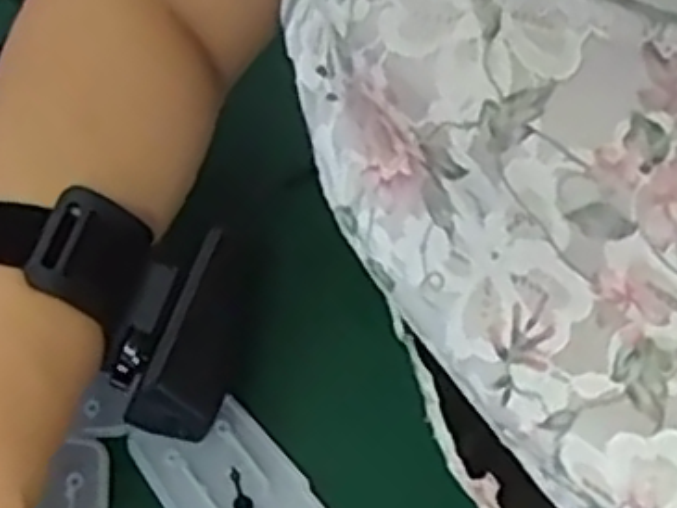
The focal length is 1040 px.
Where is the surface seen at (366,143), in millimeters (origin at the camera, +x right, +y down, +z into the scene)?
(6, -26, 258)

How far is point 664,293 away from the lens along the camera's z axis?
201mm

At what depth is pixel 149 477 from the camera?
34.8 cm

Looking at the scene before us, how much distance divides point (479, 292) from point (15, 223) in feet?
0.479

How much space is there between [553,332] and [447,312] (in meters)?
0.027

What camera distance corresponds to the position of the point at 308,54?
0.274 m

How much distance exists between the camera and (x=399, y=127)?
0.238 m

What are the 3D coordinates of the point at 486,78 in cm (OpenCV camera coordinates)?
(3.0, -3.6, 22.2)

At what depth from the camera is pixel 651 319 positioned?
8.05 inches

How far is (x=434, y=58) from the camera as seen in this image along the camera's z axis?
0.748 ft

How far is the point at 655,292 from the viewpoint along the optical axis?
20.2 centimetres

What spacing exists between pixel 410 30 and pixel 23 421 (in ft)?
0.486

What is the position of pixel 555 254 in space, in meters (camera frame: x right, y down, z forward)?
(0.044, 0.001, 0.217)

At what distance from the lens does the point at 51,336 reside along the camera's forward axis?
0.293 meters

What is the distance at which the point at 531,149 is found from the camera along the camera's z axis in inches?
8.39

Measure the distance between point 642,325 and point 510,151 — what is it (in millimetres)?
43
